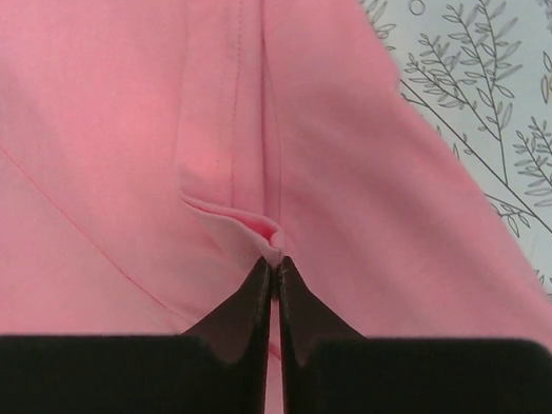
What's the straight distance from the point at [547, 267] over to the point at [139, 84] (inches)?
7.3 in.
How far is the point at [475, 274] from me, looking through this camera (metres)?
0.161 m.
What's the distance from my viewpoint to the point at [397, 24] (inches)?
6.5 in.
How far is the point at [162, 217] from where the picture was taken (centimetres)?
18.0 cm.
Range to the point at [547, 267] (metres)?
0.163 m.
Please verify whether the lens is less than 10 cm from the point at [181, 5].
No.
